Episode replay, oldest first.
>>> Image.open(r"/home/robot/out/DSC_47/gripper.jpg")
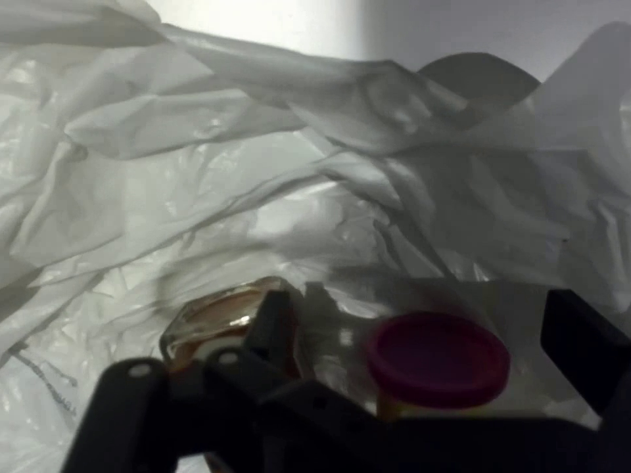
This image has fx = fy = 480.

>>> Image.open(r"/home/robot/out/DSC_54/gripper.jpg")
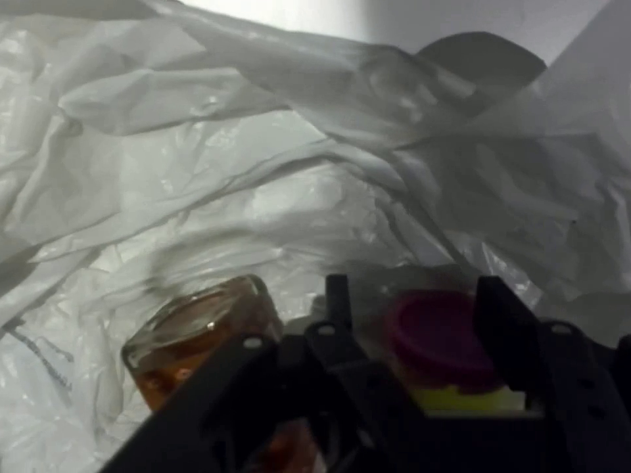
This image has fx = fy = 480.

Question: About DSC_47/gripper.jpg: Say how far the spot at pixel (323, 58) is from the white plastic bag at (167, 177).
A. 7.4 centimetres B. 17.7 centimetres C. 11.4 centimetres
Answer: A

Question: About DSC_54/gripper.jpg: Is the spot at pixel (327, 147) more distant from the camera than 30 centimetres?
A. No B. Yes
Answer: A

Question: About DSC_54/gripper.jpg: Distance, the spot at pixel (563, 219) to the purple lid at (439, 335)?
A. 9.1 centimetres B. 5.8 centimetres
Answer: B

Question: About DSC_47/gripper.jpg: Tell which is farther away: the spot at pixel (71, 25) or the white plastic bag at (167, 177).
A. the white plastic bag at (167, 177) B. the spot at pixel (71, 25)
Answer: A

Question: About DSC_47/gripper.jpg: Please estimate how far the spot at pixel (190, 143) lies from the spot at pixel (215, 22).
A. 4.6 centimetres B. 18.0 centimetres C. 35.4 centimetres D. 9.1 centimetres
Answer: A

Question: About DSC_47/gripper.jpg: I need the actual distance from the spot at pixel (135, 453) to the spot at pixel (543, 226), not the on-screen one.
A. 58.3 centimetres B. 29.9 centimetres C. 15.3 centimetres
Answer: C

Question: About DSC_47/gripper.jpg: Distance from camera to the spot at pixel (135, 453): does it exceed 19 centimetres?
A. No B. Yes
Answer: A

